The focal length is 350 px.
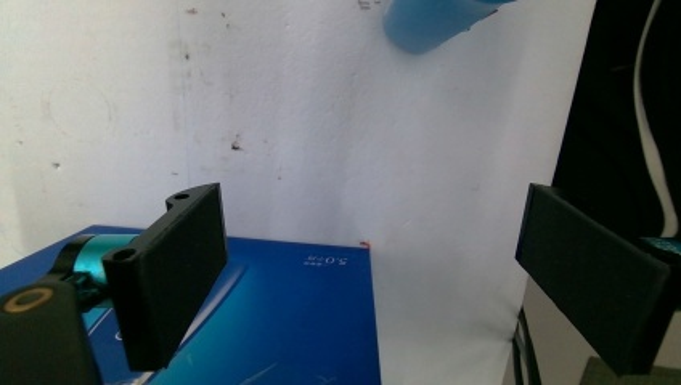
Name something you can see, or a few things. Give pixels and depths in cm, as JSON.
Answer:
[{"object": "blue box", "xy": [275, 321], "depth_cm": 20.1}, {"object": "bottle", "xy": [426, 24], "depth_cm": 17.1}]

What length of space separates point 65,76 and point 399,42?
25.8 cm

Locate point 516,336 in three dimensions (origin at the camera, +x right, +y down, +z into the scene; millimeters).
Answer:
(162, 133, 320)

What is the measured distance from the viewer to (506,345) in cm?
32.7

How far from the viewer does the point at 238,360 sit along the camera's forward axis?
0.561 feet

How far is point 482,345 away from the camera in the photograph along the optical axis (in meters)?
0.33

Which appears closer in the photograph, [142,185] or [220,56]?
[220,56]

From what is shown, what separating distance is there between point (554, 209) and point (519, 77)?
209mm

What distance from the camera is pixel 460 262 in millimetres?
304

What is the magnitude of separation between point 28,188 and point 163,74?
0.529ft

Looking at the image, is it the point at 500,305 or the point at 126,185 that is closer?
the point at 126,185

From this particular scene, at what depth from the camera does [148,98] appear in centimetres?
27.2

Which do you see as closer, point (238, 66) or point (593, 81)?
point (238, 66)

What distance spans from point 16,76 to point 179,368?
0.886 feet

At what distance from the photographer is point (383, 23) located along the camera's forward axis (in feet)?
0.82

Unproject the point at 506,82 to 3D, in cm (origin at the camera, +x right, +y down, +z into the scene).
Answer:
(12.5, -8.3, 26.1)

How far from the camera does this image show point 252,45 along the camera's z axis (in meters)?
0.26

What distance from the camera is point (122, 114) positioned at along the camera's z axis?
0.907 feet
